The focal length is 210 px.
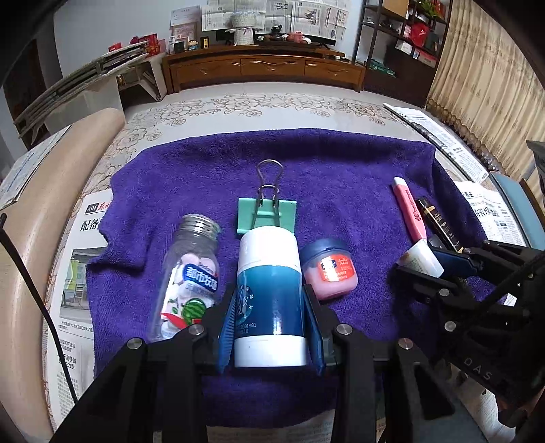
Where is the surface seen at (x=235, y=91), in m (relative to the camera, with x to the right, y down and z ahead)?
(-0.263, -1.129, 1.331)

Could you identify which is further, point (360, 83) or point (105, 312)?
point (360, 83)

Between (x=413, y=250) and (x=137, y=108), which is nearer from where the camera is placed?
(x=413, y=250)

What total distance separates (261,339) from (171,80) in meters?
2.016

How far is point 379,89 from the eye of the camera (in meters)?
1.582

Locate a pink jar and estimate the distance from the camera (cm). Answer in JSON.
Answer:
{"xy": [330, 269], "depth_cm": 12.0}

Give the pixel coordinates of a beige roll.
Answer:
[41,191]

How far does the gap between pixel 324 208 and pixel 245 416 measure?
0.161 m

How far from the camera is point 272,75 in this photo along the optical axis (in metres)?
1.420

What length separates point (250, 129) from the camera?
243 mm

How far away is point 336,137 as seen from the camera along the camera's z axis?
18.3cm

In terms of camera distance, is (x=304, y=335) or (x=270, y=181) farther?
(x=270, y=181)

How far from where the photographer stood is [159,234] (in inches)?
5.82

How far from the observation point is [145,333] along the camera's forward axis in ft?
0.340

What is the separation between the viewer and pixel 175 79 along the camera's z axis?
4.199 ft

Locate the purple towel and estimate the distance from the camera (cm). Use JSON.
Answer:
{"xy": [306, 170], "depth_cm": 19.4}

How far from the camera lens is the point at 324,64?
133.8 cm

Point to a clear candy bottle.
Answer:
(190, 276)

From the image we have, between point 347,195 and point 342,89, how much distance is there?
2005 mm

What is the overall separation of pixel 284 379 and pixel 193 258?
8.6 centimetres

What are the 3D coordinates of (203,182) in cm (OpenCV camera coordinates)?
(-5.8, -4.8, 17.6)

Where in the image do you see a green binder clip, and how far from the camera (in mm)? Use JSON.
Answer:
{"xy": [267, 214], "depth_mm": 145}
